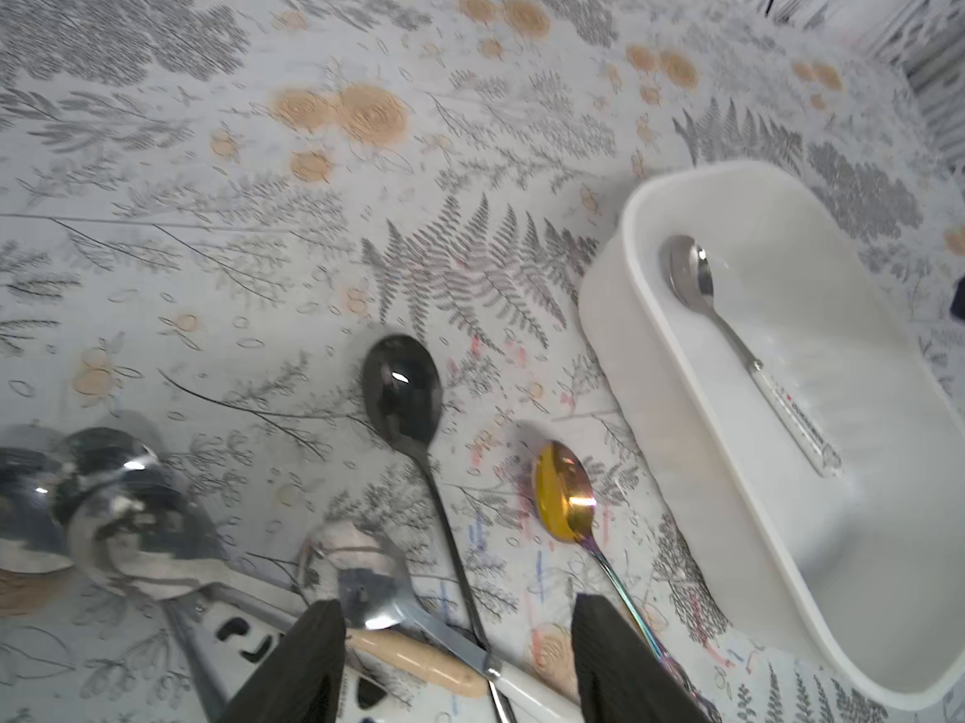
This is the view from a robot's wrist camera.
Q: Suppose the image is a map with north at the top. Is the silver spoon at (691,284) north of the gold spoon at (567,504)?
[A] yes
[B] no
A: A
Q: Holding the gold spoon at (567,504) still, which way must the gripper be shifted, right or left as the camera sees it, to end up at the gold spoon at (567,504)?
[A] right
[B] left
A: A
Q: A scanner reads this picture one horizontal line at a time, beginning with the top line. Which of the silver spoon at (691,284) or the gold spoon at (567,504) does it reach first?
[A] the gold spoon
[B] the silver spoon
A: B
